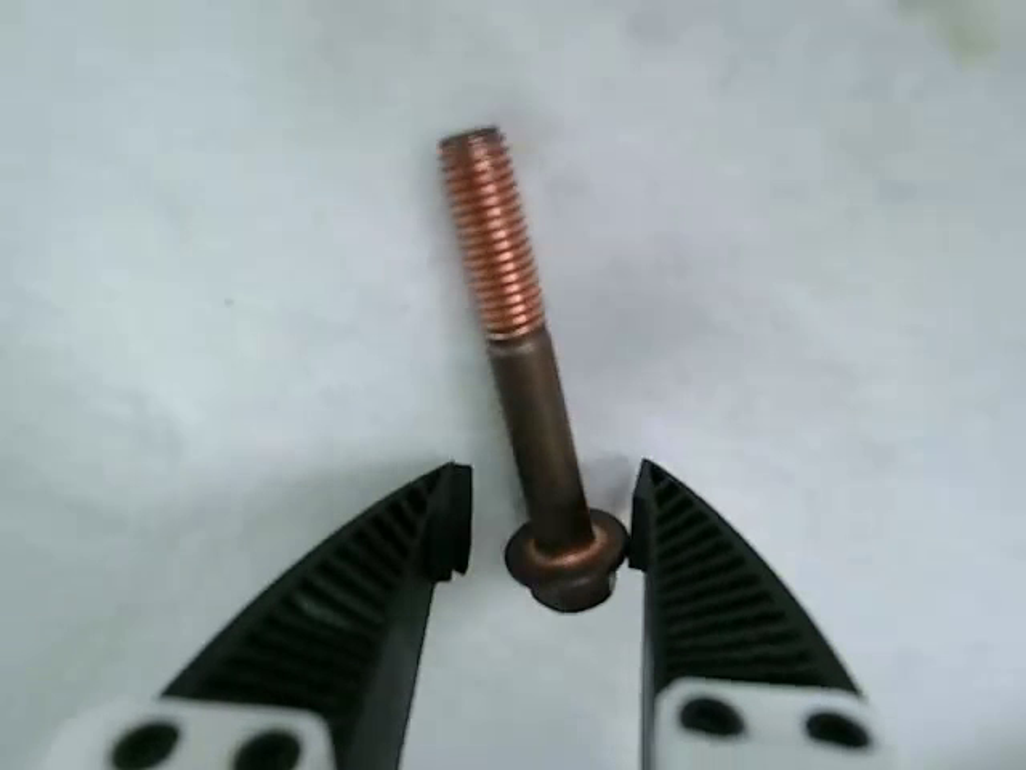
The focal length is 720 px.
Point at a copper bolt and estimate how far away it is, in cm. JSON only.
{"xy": [521, 369], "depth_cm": 11.2}
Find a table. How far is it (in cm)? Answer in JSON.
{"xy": [194, 241], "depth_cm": 10.7}
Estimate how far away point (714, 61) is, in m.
0.102
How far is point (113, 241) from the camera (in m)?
0.107
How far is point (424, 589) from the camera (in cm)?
11.2
